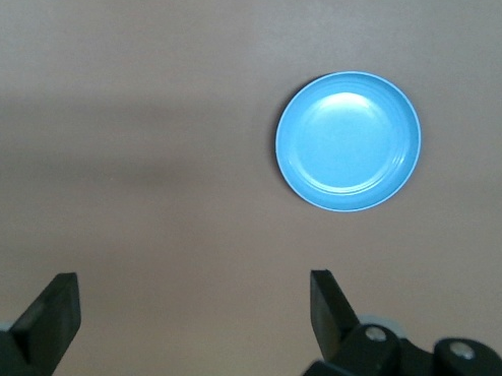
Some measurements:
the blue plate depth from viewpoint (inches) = 21.7
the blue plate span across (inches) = 7.7
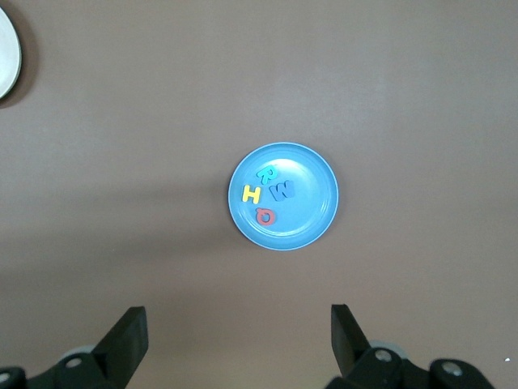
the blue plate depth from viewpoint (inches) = 22.6
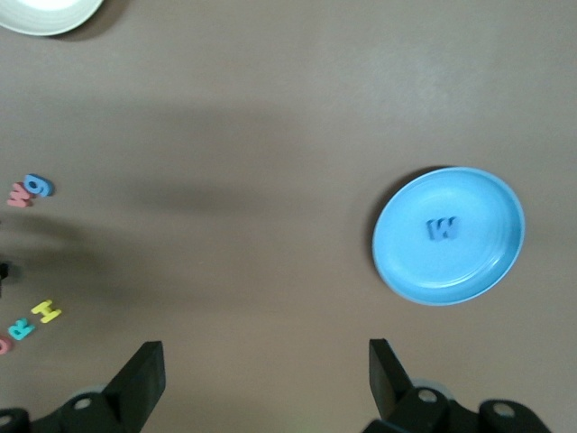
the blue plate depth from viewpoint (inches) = 18.6
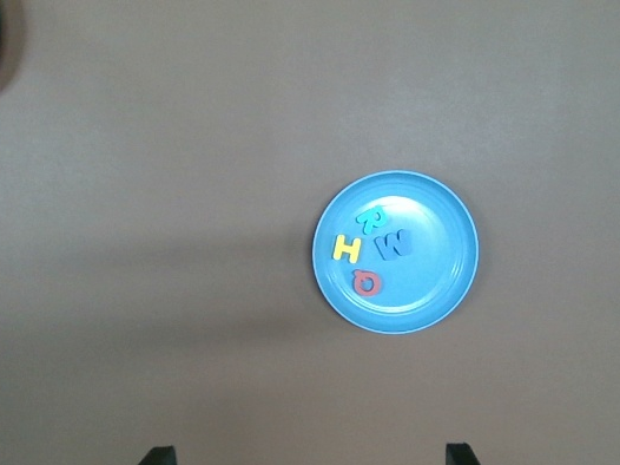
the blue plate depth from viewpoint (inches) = 21.9
